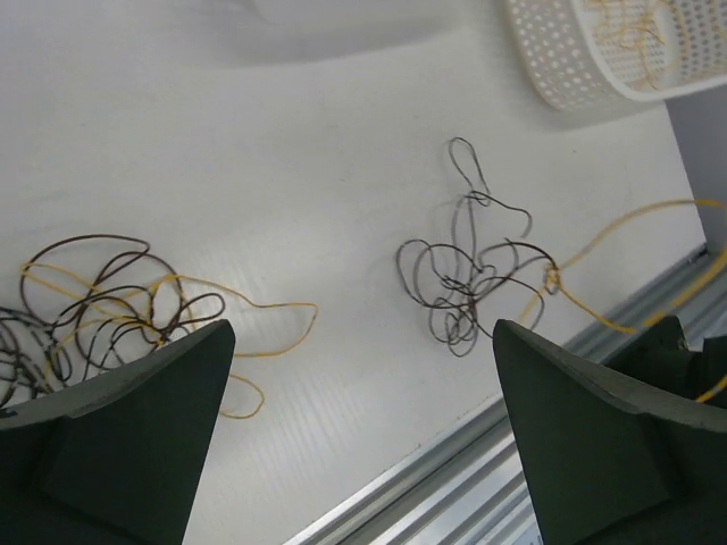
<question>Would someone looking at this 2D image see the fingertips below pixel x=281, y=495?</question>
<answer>no</answer>
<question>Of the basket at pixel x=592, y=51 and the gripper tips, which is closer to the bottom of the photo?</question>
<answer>the gripper tips</answer>
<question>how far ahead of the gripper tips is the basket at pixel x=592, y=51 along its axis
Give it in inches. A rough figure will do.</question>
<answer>12 in</answer>
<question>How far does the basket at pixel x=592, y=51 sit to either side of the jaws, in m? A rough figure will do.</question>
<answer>right 0.20 m</answer>
